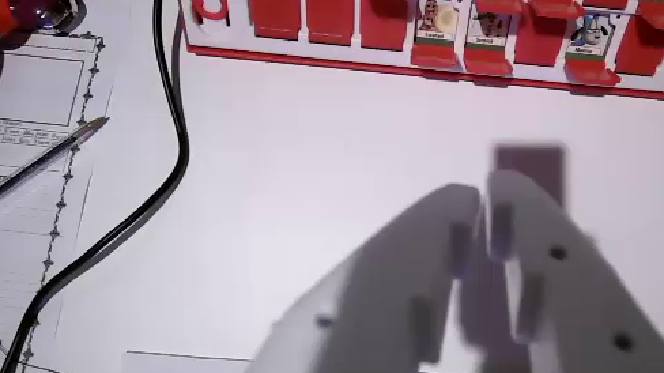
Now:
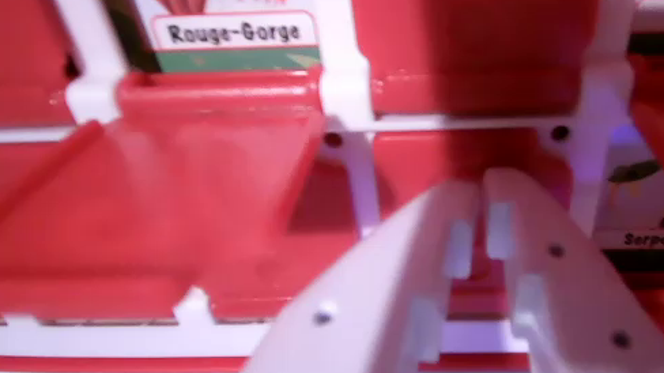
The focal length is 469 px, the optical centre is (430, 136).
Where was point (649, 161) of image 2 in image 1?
[482, 13]
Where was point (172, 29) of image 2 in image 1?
out of view
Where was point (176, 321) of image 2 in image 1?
[349, 46]
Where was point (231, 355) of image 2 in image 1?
[360, 62]
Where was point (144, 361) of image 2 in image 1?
[331, 62]
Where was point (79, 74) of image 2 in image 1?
out of view
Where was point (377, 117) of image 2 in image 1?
out of view
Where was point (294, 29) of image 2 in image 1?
out of view
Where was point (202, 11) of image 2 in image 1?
out of view
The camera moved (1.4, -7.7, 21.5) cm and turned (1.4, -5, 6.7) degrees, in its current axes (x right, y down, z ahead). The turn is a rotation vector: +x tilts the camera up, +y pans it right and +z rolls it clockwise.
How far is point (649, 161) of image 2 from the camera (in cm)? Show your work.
Same point in image 1: (482, 13)
Lens distortion: small
With the camera's turn undone = (482, 13) rotated by (-1.4, 5, -6.7) degrees = (509, 16)
Disparity in y = 16 - 161 = -145 px
Pixels from centre = 16 - 136 = -120 px
Depth = (focal length * move down - pixels from centre * move ahead) / disparity = (469 * (-7.7) - (-120) * 21.5) / (-145) = (-3611.3 - (-2580)) / (-145) = -1031.3 / (-145) = 7.1 cm
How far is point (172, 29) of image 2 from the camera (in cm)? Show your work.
Same point in image 1: out of view, so can't triangulate
Depth by eye ~ 6.4 cm
